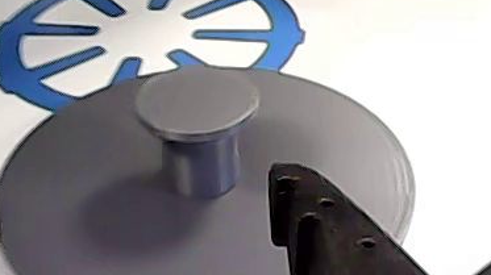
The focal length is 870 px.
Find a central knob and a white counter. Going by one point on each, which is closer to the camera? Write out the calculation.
Central knob: pixel (199, 128), depth ≈ 17.9 cm
White counter: pixel (427, 50), depth ≈ 25.3 cm
Depths: 17.9 < 25.3
Closer to the camera: central knob
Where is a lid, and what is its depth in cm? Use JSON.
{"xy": [204, 200], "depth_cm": 19.0}
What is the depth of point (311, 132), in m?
0.21
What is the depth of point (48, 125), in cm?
22.3
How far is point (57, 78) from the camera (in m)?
0.26
